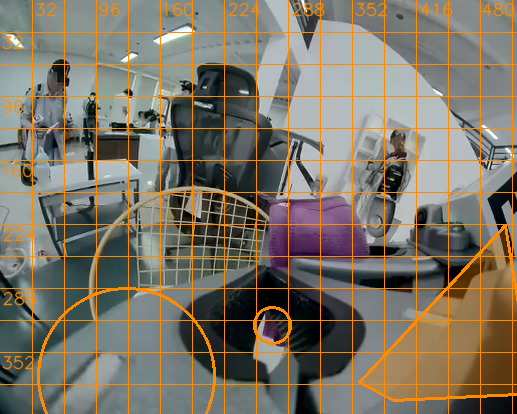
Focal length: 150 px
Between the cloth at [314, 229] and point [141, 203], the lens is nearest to the cloth at [314, 229].
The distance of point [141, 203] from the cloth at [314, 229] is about 40 cm.
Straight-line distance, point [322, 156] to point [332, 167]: 105 cm.
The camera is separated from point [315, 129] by 224 cm.
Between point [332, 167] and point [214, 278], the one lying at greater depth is point [332, 167].
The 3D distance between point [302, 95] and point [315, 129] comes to 68 cm.
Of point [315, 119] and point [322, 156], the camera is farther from point [315, 119].
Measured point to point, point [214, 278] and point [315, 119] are 276 cm apart.
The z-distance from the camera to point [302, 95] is 217 cm.
